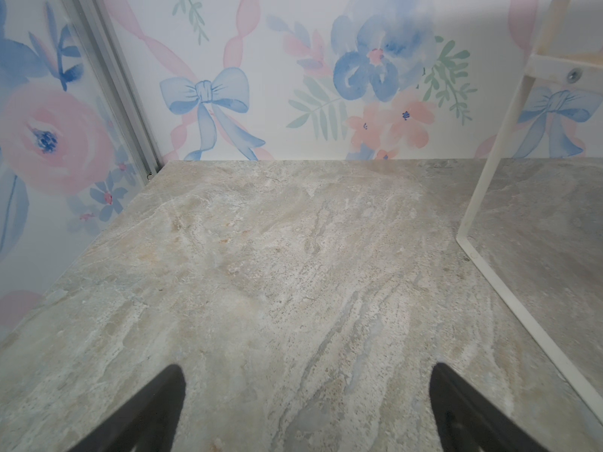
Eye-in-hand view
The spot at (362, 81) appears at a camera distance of 400 millimeters.
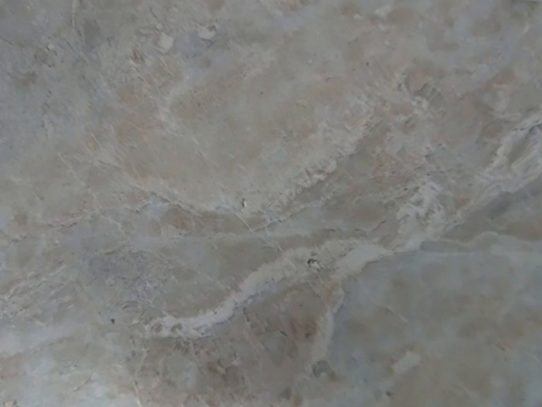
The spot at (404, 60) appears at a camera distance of 203 millimeters.
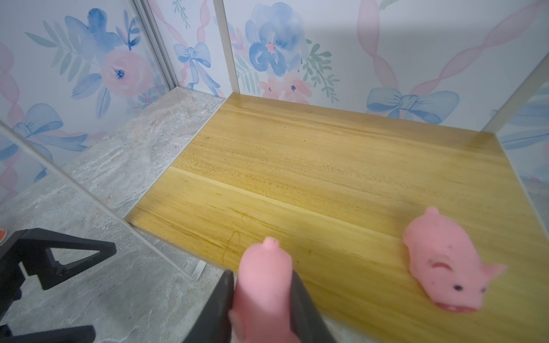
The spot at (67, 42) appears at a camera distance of 445 millimeters.
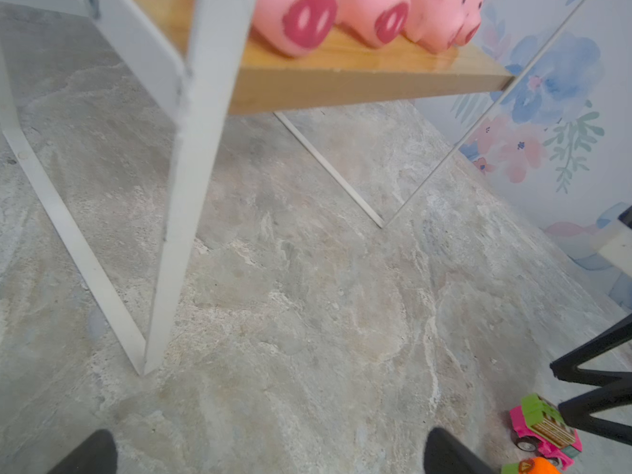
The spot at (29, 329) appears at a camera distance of 149 millimeters.
